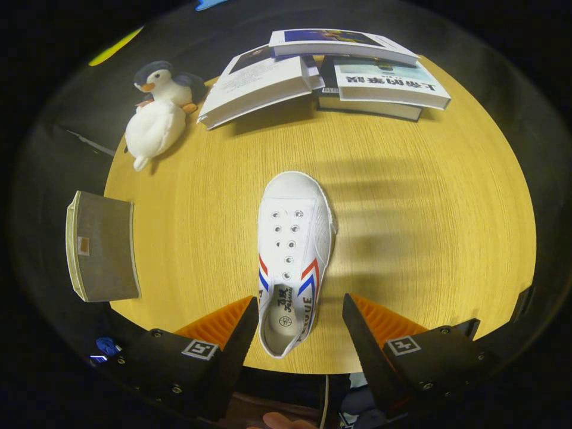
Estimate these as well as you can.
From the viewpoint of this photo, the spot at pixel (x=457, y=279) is 16 cm away.
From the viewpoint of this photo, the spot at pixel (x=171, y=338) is 7 cm away.
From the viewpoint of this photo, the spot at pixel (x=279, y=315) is 18 cm away.
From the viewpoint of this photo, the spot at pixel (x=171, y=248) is 32 cm away.
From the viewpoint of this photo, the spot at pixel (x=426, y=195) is 20 cm away.
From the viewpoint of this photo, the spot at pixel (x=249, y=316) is 12 cm away.
